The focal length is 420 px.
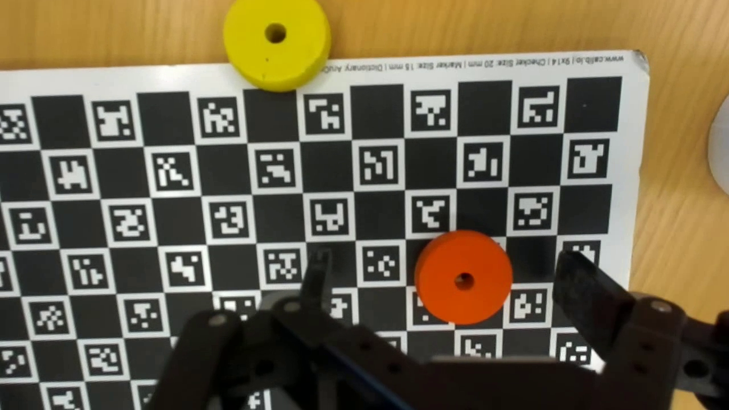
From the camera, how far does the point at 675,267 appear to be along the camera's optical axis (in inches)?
7.15

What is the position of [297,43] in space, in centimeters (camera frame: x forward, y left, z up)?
(14.3, 2.4, 5.6)

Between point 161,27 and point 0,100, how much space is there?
0.218 feet

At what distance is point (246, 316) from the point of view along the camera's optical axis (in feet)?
0.57

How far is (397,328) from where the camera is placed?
175mm

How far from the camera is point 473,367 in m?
0.09

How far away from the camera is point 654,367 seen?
0.281 feet

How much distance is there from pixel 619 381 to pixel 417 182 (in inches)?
3.81

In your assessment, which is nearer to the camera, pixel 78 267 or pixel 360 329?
pixel 360 329

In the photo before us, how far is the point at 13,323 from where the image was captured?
17.6 centimetres

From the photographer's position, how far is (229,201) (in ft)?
0.54

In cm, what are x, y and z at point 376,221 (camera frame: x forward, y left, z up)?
(16.5, -0.4, -0.5)

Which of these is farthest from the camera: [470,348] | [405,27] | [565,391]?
[470,348]

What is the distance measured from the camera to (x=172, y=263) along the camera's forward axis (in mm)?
170

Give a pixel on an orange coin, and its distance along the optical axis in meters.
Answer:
[449, 275], 0.158 meters

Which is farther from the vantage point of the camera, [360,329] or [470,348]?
[470,348]

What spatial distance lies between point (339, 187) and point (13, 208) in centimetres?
12.9

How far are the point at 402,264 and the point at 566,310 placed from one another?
62 millimetres
